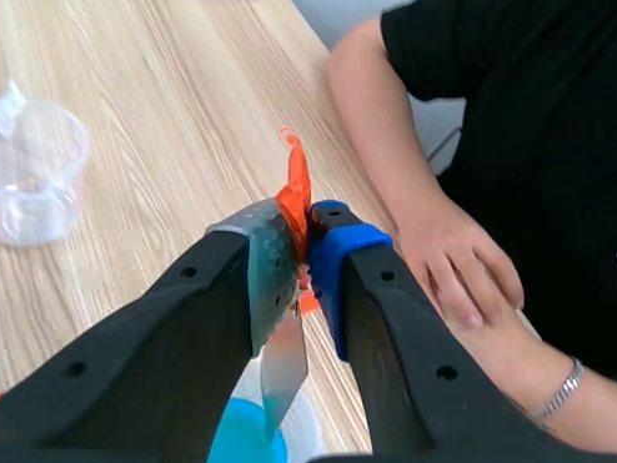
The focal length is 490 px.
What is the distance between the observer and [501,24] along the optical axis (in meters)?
0.499

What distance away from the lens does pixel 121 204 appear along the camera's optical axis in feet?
1.500

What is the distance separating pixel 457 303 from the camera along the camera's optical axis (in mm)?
411

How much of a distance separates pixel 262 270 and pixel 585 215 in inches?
18.85

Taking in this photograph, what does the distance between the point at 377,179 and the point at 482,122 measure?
0.480 ft

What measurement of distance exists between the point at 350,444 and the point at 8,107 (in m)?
0.372

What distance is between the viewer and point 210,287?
87 millimetres

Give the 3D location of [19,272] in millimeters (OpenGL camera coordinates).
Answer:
(-223, -31, -398)

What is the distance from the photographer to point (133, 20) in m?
0.613

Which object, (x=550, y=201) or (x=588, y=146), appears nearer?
(x=588, y=146)

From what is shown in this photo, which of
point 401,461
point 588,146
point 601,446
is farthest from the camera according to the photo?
point 588,146

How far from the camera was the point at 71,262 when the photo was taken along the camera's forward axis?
1.355 feet

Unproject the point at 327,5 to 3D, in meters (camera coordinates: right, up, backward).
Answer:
(0.034, 0.403, -0.850)

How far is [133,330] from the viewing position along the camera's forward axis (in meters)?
0.073

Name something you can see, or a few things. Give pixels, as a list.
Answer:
- strip (281, 365)

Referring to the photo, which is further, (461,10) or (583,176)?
(461,10)

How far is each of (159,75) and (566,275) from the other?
518mm

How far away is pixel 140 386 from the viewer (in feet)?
0.229
